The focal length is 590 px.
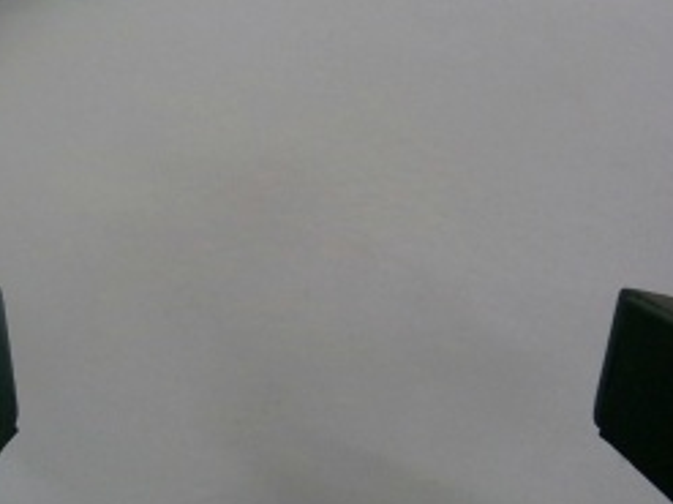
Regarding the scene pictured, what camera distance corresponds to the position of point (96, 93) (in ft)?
0.678

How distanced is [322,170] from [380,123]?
31 mm

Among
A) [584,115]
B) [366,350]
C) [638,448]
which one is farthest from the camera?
[584,115]

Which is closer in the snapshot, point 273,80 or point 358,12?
point 273,80

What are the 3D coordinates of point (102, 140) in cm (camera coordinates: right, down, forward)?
(-8.1, -3.9, 19.6)

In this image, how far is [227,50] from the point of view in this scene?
0.750 feet

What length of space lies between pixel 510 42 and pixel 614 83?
0.138ft

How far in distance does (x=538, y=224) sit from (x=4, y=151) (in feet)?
0.588

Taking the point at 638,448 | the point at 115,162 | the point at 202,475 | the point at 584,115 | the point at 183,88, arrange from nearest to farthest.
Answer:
the point at 638,448, the point at 202,475, the point at 115,162, the point at 183,88, the point at 584,115

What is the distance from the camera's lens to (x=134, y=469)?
0.464ft

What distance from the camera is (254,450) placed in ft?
0.491

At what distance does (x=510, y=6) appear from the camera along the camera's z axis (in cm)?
26.8

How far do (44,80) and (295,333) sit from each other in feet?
0.439

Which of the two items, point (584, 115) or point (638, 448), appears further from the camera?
point (584, 115)

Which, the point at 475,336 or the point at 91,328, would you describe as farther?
the point at 475,336

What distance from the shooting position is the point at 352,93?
22.6cm

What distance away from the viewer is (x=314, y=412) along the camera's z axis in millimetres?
158

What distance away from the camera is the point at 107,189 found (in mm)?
185

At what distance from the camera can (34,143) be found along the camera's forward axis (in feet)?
0.626

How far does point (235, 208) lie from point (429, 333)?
2.81 inches

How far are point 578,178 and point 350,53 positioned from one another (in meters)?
0.096

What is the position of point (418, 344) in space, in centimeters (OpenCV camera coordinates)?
(2.3, 2.7, 17.5)

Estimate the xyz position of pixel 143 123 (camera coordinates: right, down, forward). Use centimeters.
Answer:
(-6.8, -4.5, 20.3)
